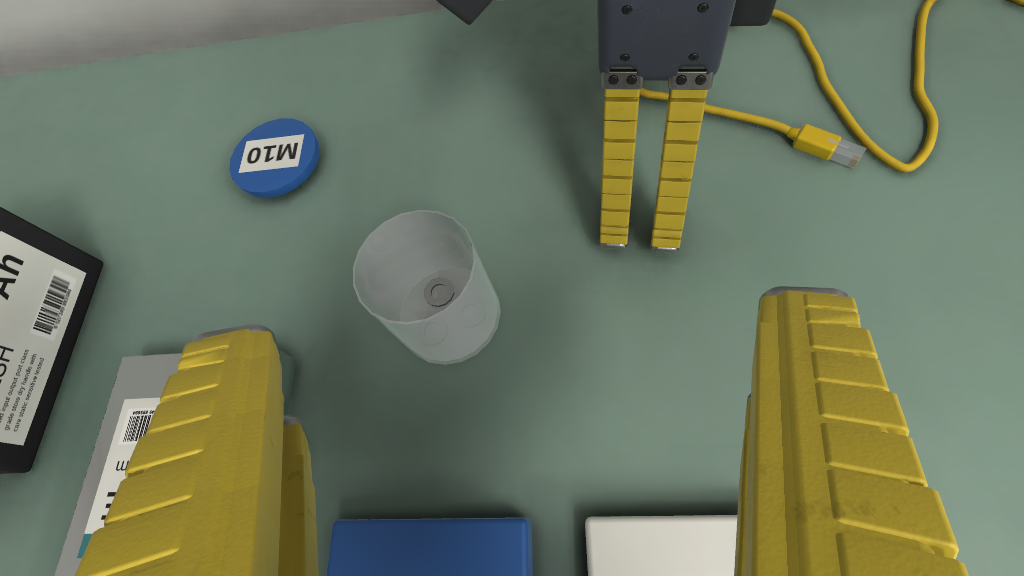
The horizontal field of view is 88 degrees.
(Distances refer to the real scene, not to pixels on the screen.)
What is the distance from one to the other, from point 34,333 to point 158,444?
1.144ft

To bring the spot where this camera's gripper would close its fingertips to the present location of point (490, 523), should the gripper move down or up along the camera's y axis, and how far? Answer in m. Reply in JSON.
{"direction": "down", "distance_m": 0.092}

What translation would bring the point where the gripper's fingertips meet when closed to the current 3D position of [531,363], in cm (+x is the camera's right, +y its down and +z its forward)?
(1.0, 2.1, 16.7)

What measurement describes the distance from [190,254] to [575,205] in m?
0.28

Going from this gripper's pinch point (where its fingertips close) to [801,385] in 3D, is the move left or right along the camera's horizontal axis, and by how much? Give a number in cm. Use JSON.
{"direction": "right", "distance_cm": 5.0}

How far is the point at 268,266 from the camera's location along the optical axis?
1.220 feet

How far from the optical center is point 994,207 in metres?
0.31

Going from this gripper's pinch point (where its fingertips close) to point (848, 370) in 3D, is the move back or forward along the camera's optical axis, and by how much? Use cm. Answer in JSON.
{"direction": "back", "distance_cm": 4.9}

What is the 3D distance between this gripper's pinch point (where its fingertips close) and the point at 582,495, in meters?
0.16

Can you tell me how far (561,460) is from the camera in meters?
0.29

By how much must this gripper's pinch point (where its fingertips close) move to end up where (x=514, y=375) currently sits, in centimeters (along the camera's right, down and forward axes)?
(0.0, 2.8, 16.6)

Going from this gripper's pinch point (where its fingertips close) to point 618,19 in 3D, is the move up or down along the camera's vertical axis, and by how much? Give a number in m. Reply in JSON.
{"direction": "up", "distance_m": 0.133}

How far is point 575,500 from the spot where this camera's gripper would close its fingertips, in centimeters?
16.3

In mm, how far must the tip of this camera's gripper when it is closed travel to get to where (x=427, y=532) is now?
159

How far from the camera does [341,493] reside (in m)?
0.30

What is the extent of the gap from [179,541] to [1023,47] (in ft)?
1.67

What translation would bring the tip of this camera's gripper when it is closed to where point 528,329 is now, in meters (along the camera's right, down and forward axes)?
(0.009, 0.002, 0.177)

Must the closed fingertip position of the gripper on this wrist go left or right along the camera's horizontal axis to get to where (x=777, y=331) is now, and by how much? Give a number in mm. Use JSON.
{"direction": "right", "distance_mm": 55}

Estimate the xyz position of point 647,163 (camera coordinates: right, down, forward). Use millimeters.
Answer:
(92, -84, 357)

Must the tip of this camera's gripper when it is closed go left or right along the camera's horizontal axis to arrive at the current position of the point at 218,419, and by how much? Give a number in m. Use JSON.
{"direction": "left", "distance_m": 0.057}
